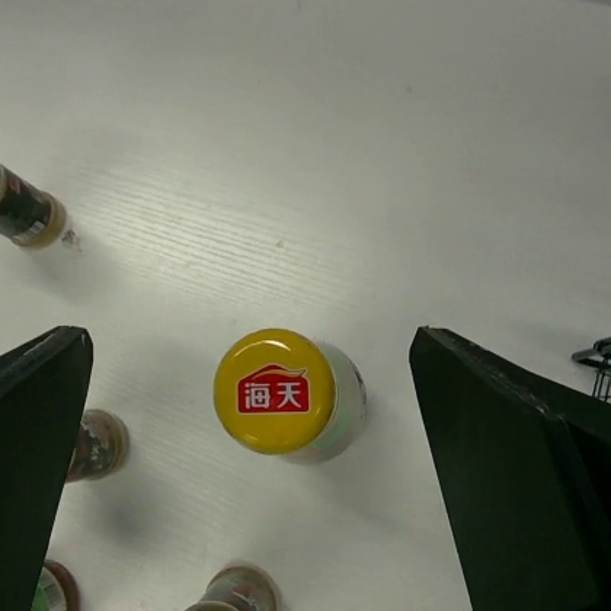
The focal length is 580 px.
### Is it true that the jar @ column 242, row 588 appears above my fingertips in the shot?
No.

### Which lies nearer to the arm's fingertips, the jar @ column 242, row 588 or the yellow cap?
The yellow cap.

